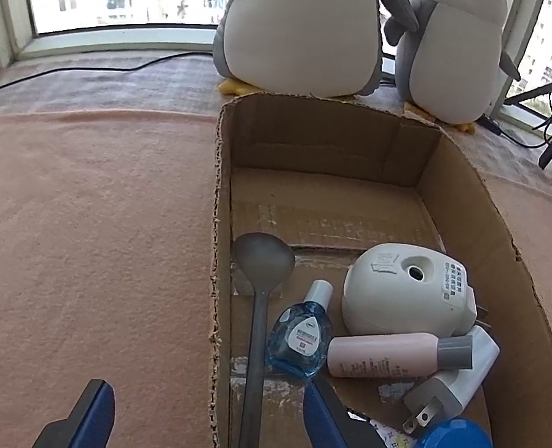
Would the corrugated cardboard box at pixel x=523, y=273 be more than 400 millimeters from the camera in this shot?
No.
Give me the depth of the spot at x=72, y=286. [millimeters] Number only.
194
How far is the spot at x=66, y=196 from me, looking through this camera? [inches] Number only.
9.5
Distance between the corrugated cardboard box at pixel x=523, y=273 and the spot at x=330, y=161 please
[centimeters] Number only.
16.0
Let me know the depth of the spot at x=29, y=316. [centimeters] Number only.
17.5
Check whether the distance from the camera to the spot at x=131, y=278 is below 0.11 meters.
No.
